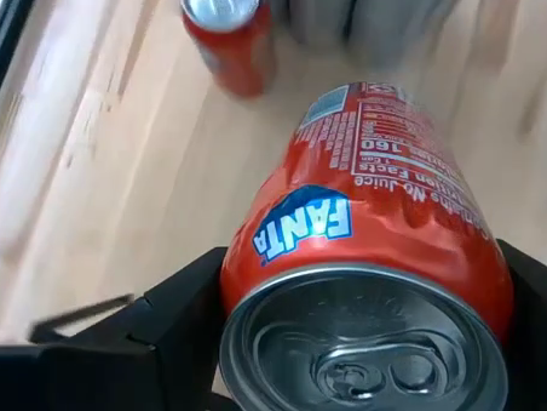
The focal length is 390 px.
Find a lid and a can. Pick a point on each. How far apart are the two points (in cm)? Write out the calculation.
Lid: at (352, 338), depth ≈ 7.2 cm
Can: at (366, 278), depth ≈ 6.4 cm
Gap across the image ≈ 1.3 cm
Depth gap = 7.2 - 6.4 = 0.8 cm
Straight-line distance = sqrt(gap across the image^2 + depth gap^2) = sqrt(1.3^2 + 0.8^2) = 1.5 cm
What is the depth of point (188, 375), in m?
0.07
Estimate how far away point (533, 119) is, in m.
0.42
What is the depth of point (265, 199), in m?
0.09
